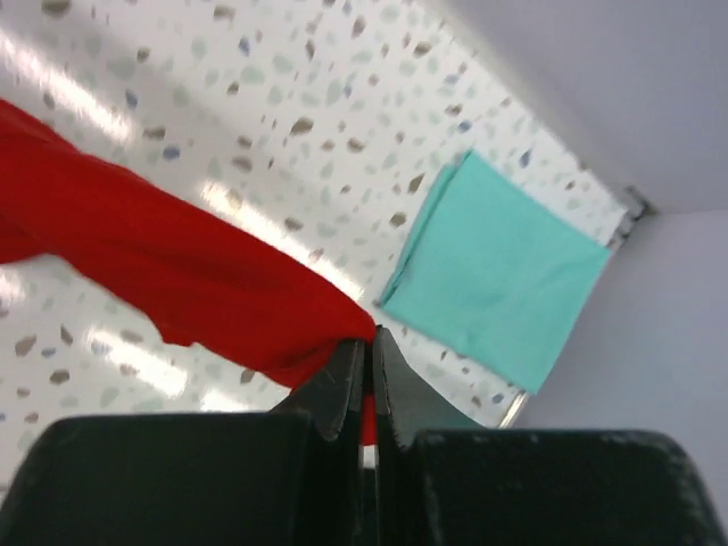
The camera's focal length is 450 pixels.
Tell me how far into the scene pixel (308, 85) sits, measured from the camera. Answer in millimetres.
458
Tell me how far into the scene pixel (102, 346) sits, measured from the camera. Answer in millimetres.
413
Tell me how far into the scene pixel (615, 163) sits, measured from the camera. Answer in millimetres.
590
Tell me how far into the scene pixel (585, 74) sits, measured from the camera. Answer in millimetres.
492
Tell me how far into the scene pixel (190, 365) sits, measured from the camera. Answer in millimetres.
438
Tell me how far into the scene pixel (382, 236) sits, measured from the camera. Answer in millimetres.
493
